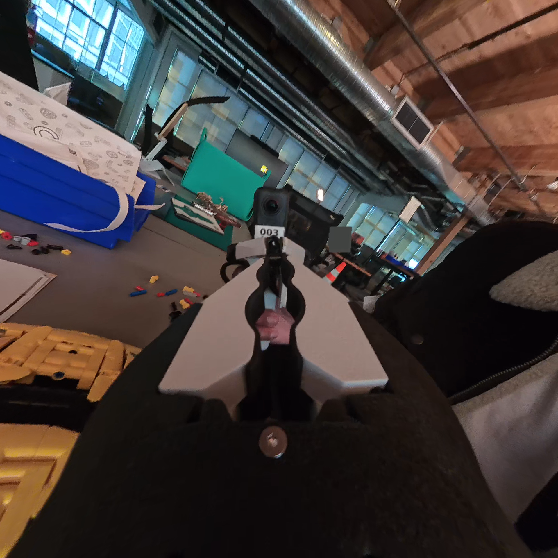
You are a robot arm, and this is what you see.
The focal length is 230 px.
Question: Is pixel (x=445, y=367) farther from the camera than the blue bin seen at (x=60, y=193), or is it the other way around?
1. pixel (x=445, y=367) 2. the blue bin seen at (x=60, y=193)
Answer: 2

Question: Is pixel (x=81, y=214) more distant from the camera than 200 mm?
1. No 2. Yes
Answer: 2

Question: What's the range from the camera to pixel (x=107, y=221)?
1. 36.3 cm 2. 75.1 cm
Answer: 1

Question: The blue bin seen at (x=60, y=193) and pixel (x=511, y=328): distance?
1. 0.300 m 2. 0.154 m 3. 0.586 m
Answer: 3

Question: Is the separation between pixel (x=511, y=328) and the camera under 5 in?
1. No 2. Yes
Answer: 1

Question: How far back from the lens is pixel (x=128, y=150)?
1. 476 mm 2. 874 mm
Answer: 1

